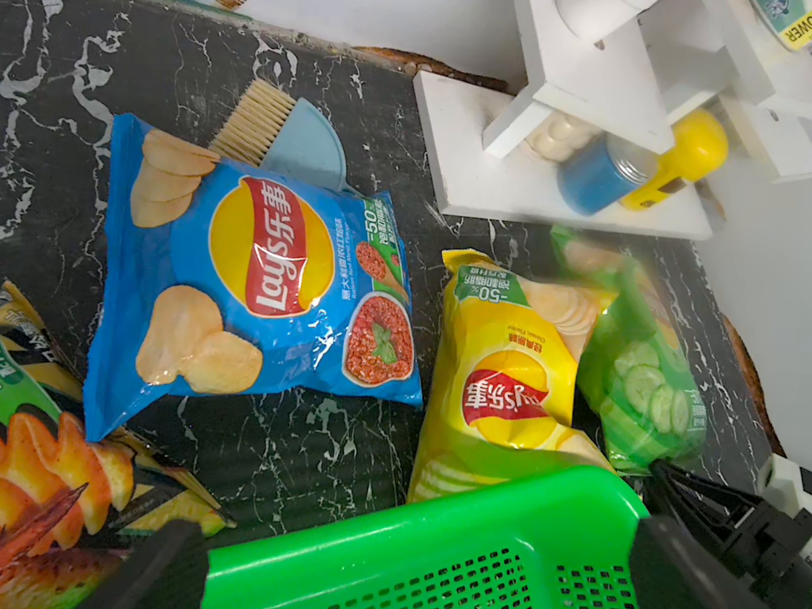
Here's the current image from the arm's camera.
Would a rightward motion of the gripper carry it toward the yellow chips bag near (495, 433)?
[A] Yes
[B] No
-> A
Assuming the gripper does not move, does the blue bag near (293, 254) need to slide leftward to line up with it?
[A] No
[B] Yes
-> A
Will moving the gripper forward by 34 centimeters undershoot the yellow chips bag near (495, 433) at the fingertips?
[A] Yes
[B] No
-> B
